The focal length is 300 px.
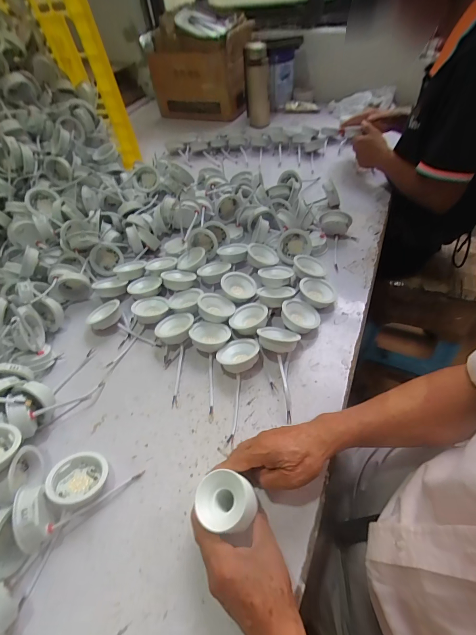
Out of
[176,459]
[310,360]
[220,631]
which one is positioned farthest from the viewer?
[310,360]

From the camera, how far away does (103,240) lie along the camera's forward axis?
0.683 metres

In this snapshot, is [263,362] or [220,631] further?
[263,362]

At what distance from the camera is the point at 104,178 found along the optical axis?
2.625 feet

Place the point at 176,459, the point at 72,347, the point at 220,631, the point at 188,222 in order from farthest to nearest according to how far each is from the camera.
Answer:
1. the point at 188,222
2. the point at 72,347
3. the point at 176,459
4. the point at 220,631

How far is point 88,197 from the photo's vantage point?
725mm

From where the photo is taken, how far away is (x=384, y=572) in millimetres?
301

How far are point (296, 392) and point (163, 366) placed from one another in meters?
0.231

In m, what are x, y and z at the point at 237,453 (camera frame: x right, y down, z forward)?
(0.000, 0.168, 0.376)

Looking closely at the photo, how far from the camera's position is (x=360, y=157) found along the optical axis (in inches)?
31.56

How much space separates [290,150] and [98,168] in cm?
60.4

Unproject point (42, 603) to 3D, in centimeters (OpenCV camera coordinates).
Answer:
(-22.3, 32.7, 34.8)

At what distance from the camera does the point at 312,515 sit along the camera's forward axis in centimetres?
37.2

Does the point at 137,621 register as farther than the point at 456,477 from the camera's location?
Yes

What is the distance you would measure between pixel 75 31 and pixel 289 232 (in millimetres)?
828

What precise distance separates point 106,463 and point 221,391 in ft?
0.628

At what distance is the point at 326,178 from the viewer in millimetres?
911

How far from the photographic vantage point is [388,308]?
37.53 inches

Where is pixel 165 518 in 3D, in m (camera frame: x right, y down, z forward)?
(-0.092, 0.254, 0.386)

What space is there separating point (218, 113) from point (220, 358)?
3.980 feet

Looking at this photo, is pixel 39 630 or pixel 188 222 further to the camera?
pixel 188 222

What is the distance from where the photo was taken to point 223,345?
0.508 metres

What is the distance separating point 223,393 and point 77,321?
1.160ft
